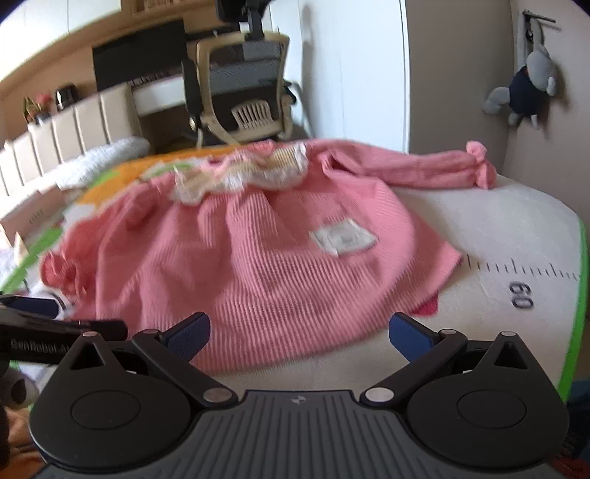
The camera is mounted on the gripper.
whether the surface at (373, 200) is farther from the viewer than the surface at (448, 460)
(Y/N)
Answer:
Y
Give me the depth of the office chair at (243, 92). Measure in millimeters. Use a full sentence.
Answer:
Looking through the camera, the office chair at (243, 92) is about 1066 mm away.
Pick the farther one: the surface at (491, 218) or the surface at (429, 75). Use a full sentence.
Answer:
Of the surface at (491, 218) and the surface at (429, 75), the one with the larger depth is the surface at (429, 75).
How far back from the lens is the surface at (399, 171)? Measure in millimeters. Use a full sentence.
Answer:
The depth of the surface at (399, 171) is 312 mm.
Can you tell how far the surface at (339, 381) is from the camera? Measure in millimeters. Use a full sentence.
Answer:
The estimated depth of the surface at (339, 381) from the camera is 153 mm.
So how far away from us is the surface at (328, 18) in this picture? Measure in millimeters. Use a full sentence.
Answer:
From the lens, the surface at (328, 18) is about 771 mm away.
